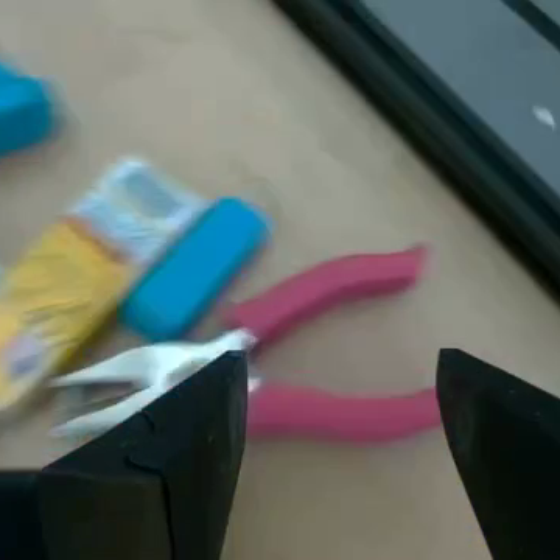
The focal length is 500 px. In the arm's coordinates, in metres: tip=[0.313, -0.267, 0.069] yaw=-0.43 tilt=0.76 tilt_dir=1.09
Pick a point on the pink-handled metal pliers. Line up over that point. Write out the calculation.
Pink-handled metal pliers: at (293, 411)
Where the gripper would land: (319, 403)
Gap right in the image ~ -0.009 m
Gap up in the image ~ -0.002 m
Image right, in the arm's axes = (cos(yaw), sin(yaw)) = (cos(-0.43), sin(-0.43)) = (0.909, -0.417)
Image up, in the arm's axes = (-sin(yaw), cos(yaw)) = (0.417, 0.909)
Move = gap right * image right + gap up * image up = -0.009 * (0.909, -0.417) + (-0.002) * (0.417, 0.909) = (-0.009, 0.002) m
New position = tip + move = (0.313, -0.267) + (-0.009, 0.002) = (0.304, -0.265) m
Length of the move = sqrt((-0.009)**2 + 0.002**2) = 0.009 m
Lined up to begin with (within 0.02 m)? 0.009 < 0.02, so yes
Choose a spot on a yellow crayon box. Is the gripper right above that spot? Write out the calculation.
Yellow crayon box: at (58, 294)
Where the gripper would land: (319, 403)
Gap right in the image ~ -0.086 m
Gap up in the image ~ 0.033 m
Image right, in the arm's axes = (cos(yaw), sin(yaw)) = (cos(-0.43), sin(-0.43)) = (0.909, -0.417)
Image up, in the arm's axes = (-sin(yaw), cos(yaw)) = (0.417, 0.909)
Move = gap right * image right + gap up * image up = -0.086 * (0.909, -0.417) + 0.033 * (0.417, 0.909) = (-0.064, 0.066) m
New position = tip + move = (0.313, -0.267) + (-0.064, 0.066) = (0.249, -0.201) m
Length of the move = sqrt((-0.064)**2 + 0.066**2) = 0.092 m
Lined up (within 0.02 m)? 0.092 >= 0.02, so no
